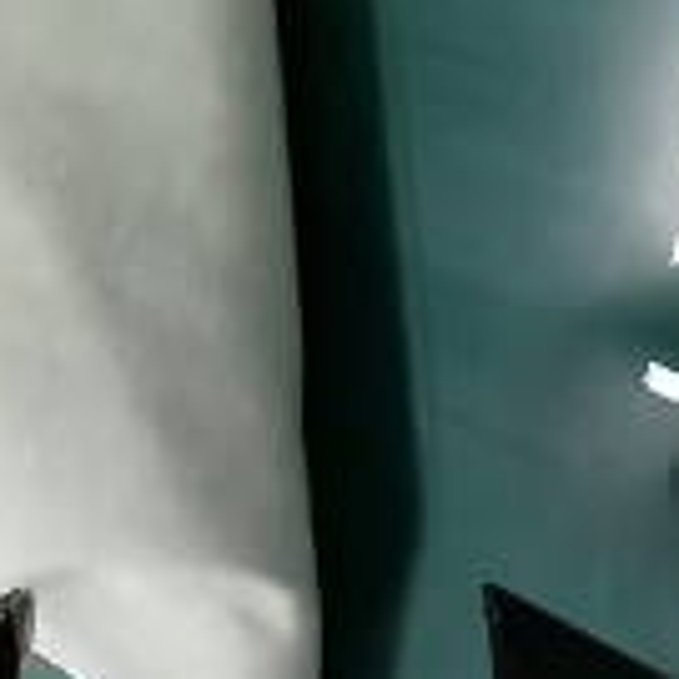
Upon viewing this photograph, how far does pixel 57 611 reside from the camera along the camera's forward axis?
0.754 feet

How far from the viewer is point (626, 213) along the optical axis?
0.493 feet

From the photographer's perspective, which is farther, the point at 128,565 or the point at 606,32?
the point at 128,565

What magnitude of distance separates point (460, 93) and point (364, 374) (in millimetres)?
47

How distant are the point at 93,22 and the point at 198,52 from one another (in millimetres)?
20

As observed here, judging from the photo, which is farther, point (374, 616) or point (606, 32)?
point (374, 616)

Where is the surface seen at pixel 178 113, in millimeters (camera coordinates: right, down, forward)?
(-23, -33, 170)

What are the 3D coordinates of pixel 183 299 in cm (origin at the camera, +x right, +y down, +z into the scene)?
(-2.4, -0.6, 17.9)

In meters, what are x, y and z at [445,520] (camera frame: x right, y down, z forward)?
(0.017, 0.029, 0.183)

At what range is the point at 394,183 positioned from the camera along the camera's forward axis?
17.0 centimetres

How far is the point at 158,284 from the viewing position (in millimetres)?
181

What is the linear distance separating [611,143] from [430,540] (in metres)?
0.070

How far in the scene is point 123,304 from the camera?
185 mm

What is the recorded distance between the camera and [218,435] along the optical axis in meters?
0.184

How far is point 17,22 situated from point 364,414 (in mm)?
83

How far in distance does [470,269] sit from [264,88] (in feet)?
0.127

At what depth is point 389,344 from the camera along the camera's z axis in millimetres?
179

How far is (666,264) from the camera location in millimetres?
149

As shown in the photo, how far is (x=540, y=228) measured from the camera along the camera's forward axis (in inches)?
6.22
